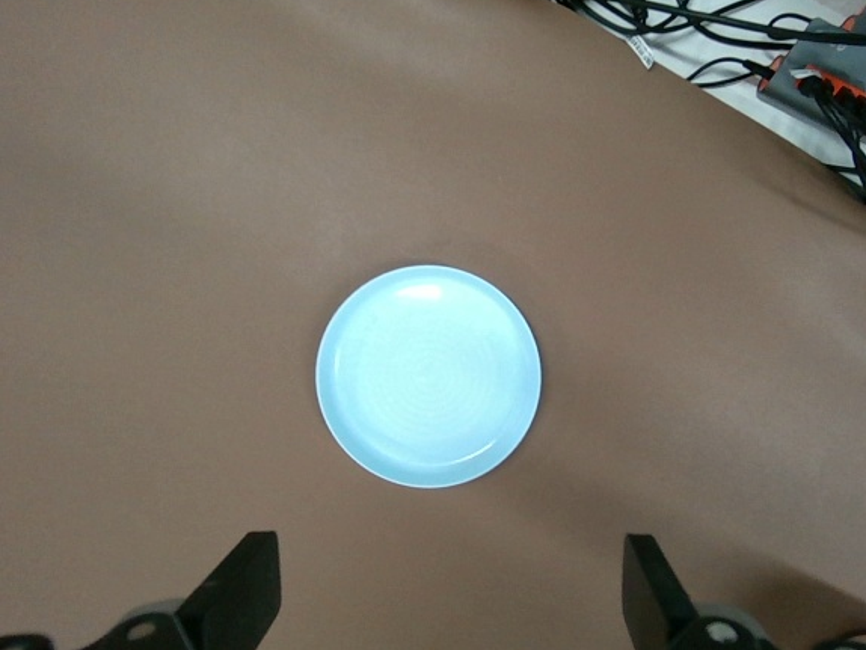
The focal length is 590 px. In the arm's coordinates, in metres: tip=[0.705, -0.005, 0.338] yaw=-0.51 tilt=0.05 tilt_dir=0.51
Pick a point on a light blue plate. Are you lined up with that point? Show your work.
Light blue plate: pixel (427, 368)
Where the gripper would land: (465, 402)
Error right in the image ≈ -0.031 m
Error up in the image ≈ 0.029 m
Image right, in the arm's axes = (cos(yaw), sin(yaw)) = (cos(-0.51), sin(-0.51)) = (0.873, -0.488)
Image up, in the arm's axes = (-sin(yaw), cos(yaw)) = (0.488, 0.873)
Move = error right · image right + error up · image up = -0.031 · (0.873, -0.488) + 0.029 · (0.488, 0.873) = (-0.013, 0.040) m
Goal = tip + move = (0.705, -0.005) + (-0.013, 0.040) = (0.692, 0.035) m
Length of the move = √((-0.013)² + 0.040²) = 0.042 m
Lined up (within 0.02 m)? 0.042 ≥ 0.02, so no
